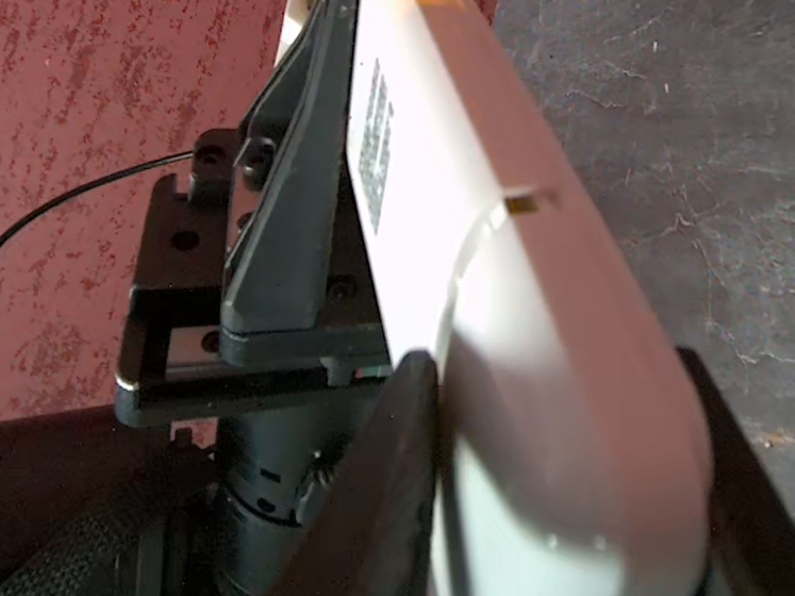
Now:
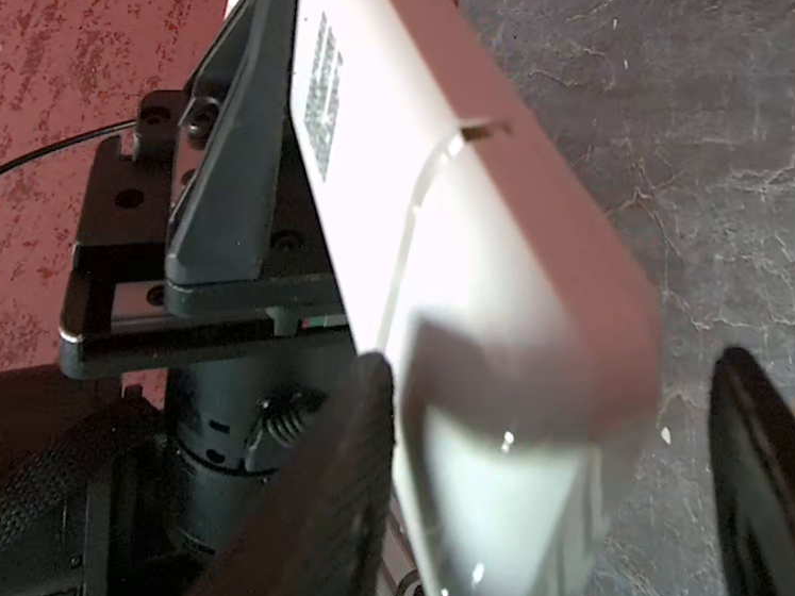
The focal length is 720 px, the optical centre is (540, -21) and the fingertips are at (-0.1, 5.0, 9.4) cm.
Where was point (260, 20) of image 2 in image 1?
[317, 63]
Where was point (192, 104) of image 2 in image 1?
[247, 145]
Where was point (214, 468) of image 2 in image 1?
[264, 517]
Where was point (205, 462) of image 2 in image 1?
[256, 511]
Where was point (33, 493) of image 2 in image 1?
[87, 549]
